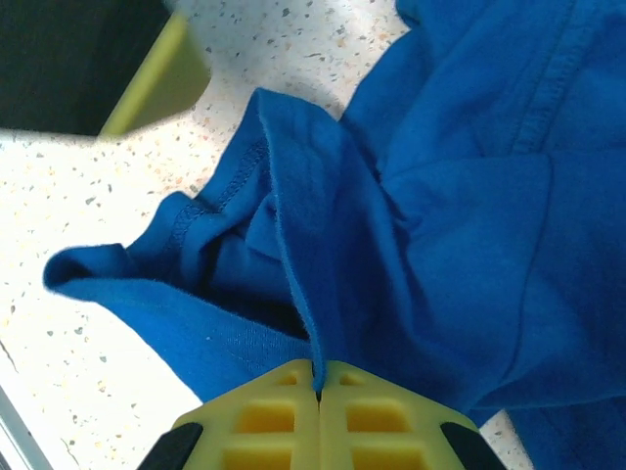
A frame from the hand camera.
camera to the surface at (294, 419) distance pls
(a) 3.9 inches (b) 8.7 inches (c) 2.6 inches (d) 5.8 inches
c
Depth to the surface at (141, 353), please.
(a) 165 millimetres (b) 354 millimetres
a
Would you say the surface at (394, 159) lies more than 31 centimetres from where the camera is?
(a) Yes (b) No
b
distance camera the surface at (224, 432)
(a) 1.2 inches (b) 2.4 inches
b
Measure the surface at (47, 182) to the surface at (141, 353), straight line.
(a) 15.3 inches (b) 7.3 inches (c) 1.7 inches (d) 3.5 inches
d
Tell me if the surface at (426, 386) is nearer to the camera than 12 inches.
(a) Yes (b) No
a
